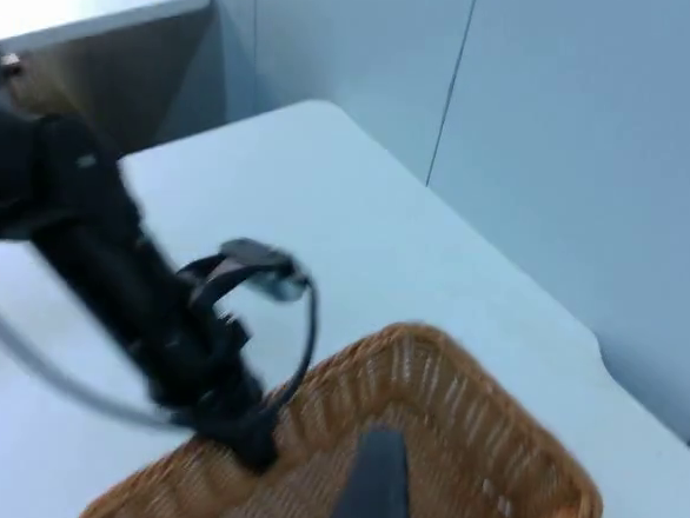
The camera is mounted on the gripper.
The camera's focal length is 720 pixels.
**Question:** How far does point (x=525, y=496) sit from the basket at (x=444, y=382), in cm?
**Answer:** 10.9 centimetres.

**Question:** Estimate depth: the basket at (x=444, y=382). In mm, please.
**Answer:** 602 millimetres.

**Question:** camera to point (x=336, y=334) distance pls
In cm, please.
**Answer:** 69.9 centimetres.

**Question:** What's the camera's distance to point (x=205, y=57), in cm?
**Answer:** 129.9 centimetres.

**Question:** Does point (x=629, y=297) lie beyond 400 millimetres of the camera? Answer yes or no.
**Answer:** Yes.

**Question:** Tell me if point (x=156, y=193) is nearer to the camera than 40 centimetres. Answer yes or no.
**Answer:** No.

